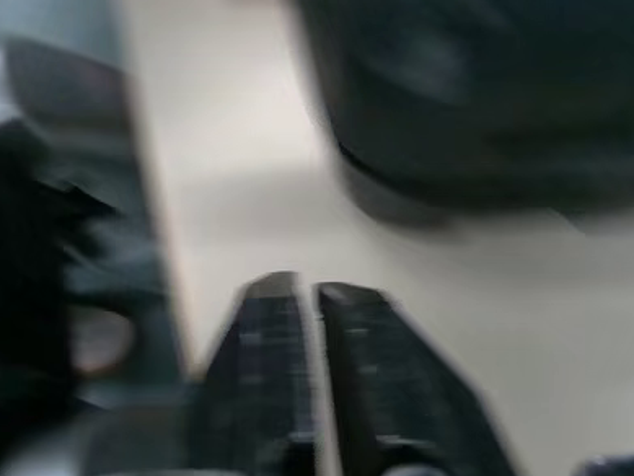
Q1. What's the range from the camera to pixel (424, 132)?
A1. Close to 12.2 cm.

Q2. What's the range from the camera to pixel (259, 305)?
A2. Close to 9.7 cm.

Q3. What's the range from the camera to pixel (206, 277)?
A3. Close to 15.8 cm.

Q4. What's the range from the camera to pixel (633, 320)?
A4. Close to 14.3 cm.

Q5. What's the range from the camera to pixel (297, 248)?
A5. Close to 15.9 cm.

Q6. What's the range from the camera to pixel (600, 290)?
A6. Close to 14.7 cm.

